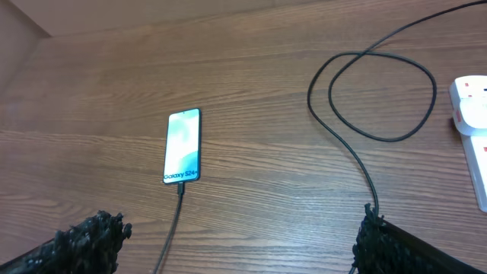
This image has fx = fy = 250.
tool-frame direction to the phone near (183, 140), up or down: Down.
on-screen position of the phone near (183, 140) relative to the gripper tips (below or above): Above.
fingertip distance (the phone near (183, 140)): 43 cm.
